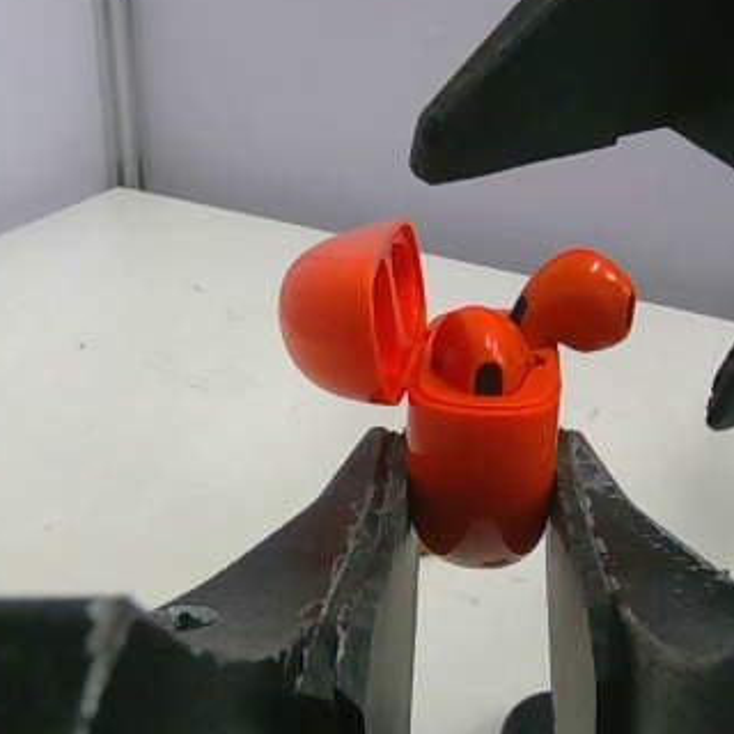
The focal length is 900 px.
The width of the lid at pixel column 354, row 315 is 2 centimeters.
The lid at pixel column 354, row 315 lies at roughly 12 centimeters from the camera.
